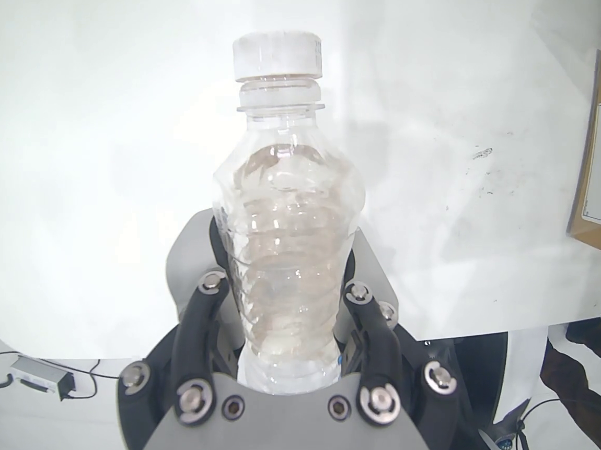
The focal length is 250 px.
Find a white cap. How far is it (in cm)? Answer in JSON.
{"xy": [279, 52], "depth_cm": 8.2}
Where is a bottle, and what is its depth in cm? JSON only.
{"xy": [288, 203], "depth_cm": 9.3}
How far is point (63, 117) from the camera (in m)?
0.151
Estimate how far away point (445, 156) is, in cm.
15.7
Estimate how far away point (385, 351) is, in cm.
7.3
